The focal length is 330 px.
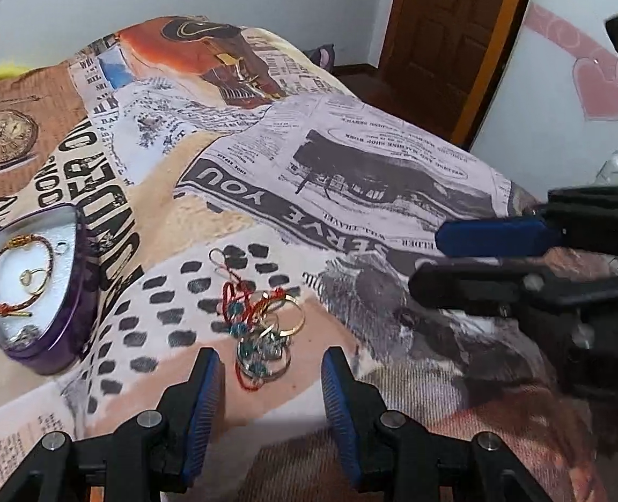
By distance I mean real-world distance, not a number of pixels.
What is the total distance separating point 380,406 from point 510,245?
0.304ft

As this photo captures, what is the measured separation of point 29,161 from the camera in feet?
1.07

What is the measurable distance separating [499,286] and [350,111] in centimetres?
27.7

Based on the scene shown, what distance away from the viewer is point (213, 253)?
15.7cm

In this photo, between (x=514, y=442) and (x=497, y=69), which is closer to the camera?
(x=514, y=442)

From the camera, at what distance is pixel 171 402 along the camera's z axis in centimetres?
8.1

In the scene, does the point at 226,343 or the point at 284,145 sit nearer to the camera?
the point at 226,343

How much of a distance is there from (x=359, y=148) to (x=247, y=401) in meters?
0.23

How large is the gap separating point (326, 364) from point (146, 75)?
0.59 meters

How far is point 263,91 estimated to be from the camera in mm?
431

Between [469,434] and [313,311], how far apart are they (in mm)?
86

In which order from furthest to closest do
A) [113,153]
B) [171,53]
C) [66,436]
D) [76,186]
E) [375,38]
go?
[375,38], [171,53], [113,153], [76,186], [66,436]

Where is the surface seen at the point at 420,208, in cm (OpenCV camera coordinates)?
(8.0, -3.1, 22.6)

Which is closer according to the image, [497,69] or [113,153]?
[113,153]

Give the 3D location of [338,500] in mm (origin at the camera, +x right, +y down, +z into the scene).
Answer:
(12, 80, 84)

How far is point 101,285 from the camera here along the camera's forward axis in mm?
173

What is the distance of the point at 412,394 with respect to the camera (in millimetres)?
117

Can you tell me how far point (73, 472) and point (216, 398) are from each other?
0.190ft

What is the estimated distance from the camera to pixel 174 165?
0.21m

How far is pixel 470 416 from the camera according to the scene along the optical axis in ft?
0.35

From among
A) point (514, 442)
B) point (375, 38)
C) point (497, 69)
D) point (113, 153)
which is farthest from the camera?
point (375, 38)

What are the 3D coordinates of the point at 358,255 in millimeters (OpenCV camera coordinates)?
(27, 2, 180)

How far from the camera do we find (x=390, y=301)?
5.95 inches
